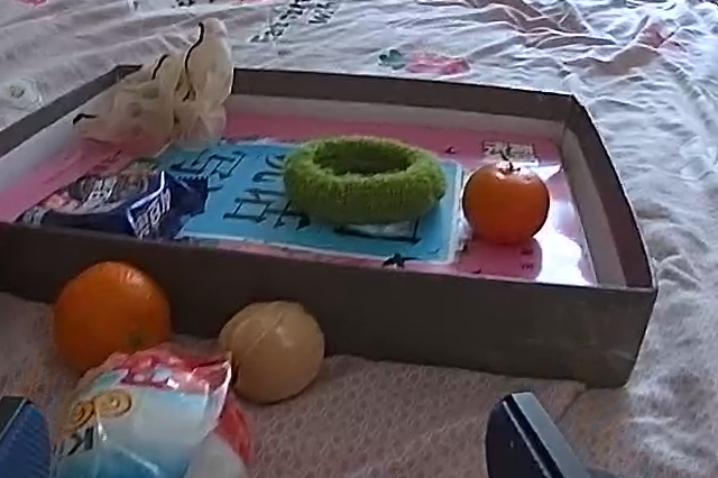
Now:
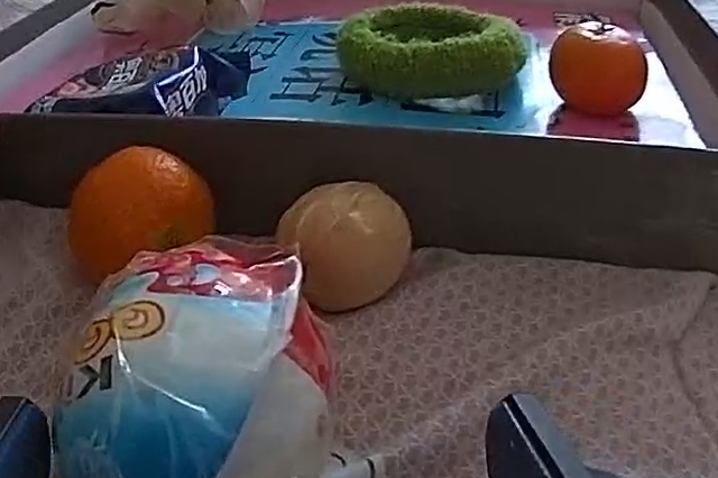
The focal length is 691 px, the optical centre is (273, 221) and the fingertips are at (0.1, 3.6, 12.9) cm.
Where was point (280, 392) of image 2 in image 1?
[210, 459]
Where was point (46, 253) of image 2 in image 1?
[32, 339]
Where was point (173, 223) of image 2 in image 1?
[138, 327]
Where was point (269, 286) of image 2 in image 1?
[207, 384]
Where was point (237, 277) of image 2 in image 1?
[184, 376]
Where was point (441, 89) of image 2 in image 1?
[368, 218]
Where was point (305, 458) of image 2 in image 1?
out of view
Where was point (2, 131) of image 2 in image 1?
[0, 237]
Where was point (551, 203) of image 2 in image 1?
[442, 324]
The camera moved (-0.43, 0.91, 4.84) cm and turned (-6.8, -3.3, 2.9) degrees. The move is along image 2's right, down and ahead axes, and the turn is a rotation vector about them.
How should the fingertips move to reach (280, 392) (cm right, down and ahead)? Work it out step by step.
Match in image 1: (210, 459)
Lens distortion: too large to triangulate
Estimated depth ~ 10.6 cm
Right of the camera = (x - centre x) * depth / focal length = (280 - 273) * 10.6 / 691 = 0.1 cm
Down from the camera = (y - centre y) * depth / focal length = (392 - 221) * 10.6 / 691 = 2.6 cm
Offset = (right, down, depth) - fingertips = (0.1, 2.6, 10.6) - (0.1, 3.6, 12.9) = (0.0, -1.0, -2.3) cm
Would the fingertips close on that exact spot? maybe
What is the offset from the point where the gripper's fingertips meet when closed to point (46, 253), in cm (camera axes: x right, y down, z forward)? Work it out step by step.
Match in image 1: (32, 339)
Lens distortion: too large to triangulate
Estimated depth ~ 19.9 cm
Right of the camera ~ -6.8 cm
Down from the camera ~ 1.0 cm
Offset = (right, down, depth) - fingertips = (-6.8, 1.0, 19.9) - (0.1, 3.6, 12.9) = (-6.9, -2.6, 7.0) cm
Would the fingertips close on that exact spot? no
